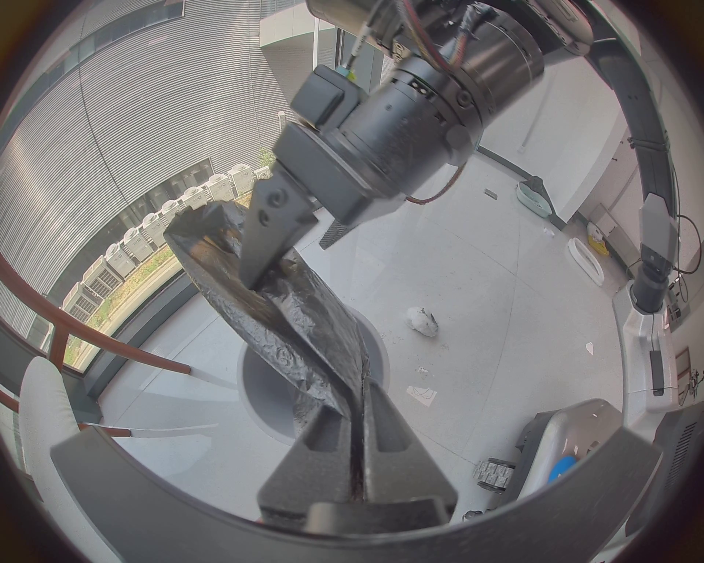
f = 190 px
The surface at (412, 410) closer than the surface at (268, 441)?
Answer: no
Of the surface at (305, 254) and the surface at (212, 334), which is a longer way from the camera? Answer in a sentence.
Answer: Of the surface at (305, 254) and the surface at (212, 334), the more distant from the viewpoint is the surface at (305, 254).
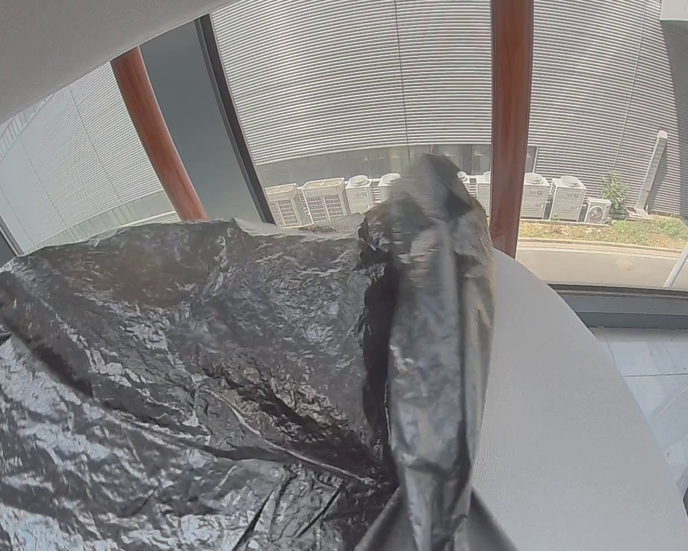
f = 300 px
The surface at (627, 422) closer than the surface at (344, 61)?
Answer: yes
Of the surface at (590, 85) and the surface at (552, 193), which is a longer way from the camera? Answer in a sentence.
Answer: Of the surface at (590, 85) and the surface at (552, 193), the more distant from the viewpoint is the surface at (552, 193).
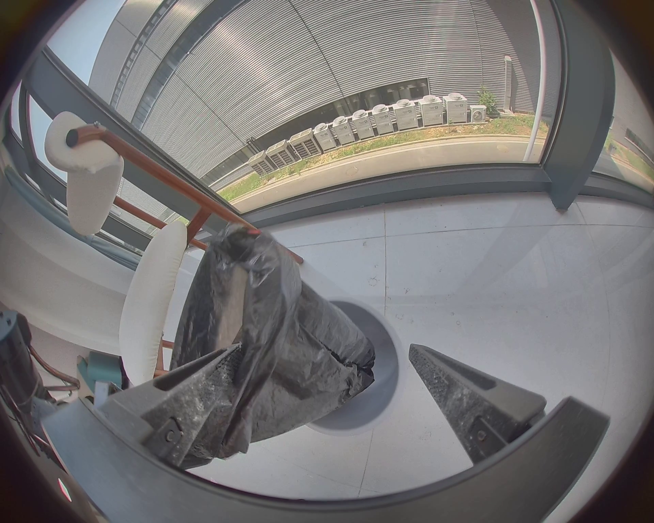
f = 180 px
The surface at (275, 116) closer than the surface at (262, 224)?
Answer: yes
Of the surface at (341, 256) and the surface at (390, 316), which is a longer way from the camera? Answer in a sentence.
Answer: Of the surface at (341, 256) and the surface at (390, 316), the more distant from the viewpoint is the surface at (341, 256).
